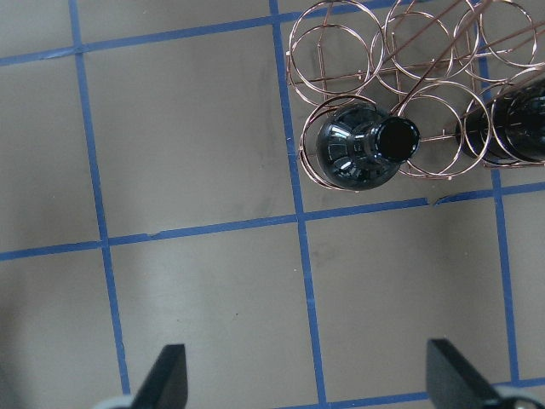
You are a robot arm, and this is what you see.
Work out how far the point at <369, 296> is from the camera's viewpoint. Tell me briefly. Maybe 48.2 cm.
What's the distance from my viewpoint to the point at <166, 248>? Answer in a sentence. I'd say 48.6 cm.
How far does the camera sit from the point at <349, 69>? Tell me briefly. 46.9 cm.
